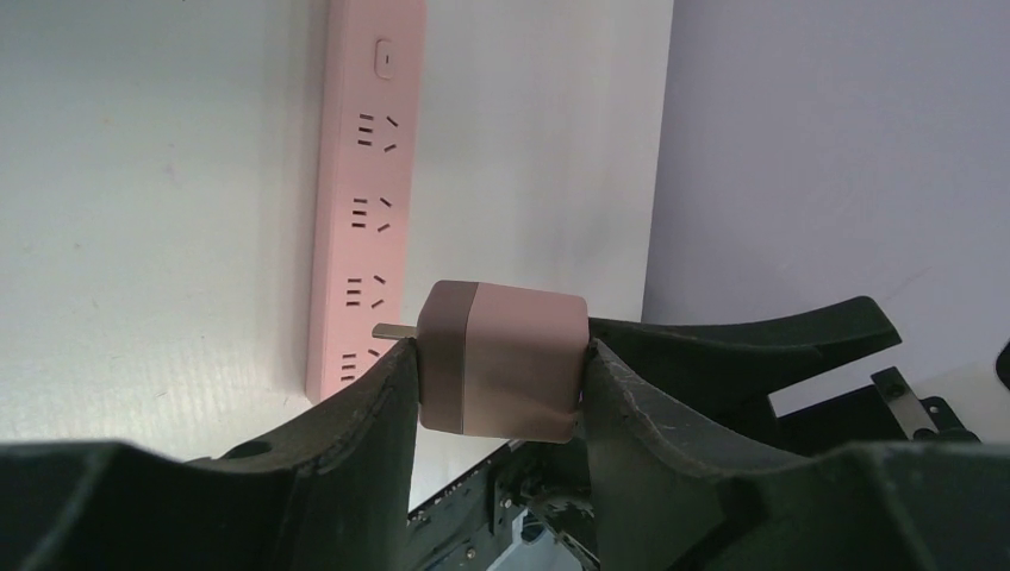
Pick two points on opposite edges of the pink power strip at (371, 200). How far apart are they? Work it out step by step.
Actual size: about 4.6 cm
Endpoints: (318, 197), (407, 203)
Apparent size = sqrt((407 - 318)^2 + (203 - 197)^2) = 89 px
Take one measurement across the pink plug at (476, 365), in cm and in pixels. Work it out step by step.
Actual size: about 4.1 cm
Endpoints: (467, 435), (488, 285)
Apparent size = sqrt((488 - 467)^2 + (435 - 285)^2) = 151 px
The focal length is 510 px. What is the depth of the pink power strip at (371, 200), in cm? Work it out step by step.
Distance from the camera = focal length * actual size / apparent size = 510 * 4.6 / 89 = 26.4 cm
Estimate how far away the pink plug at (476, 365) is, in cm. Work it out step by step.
Distance from the camera = focal length * actual size / apparent size = 510 * 4.1 / 151 = 13.8 cm
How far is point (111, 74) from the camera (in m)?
0.195
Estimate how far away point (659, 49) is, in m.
0.602
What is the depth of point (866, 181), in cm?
58.3
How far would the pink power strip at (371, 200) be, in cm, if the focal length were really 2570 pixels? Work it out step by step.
Distance from the camera = focal length * actual size / apparent size = 2570 * 4.6 / 89 = 132.8 cm
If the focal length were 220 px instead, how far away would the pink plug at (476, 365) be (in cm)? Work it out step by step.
Distance from the camera = focal length * actual size / apparent size = 220 * 4.1 / 151 = 6.0 cm
